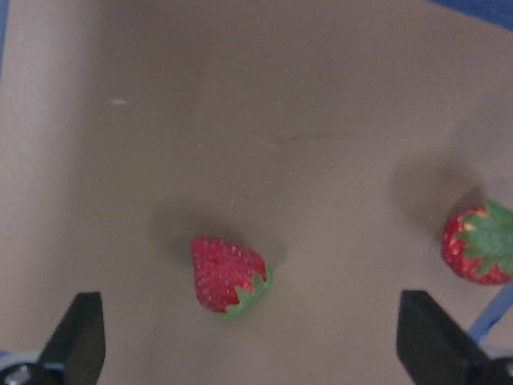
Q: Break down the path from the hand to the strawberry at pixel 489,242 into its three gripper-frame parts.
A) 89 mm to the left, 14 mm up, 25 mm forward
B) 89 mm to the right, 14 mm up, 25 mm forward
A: B) 89 mm to the right, 14 mm up, 25 mm forward
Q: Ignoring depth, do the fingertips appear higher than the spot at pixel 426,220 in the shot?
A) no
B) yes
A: A) no
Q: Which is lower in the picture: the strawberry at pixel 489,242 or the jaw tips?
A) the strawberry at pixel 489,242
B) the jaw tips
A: B) the jaw tips
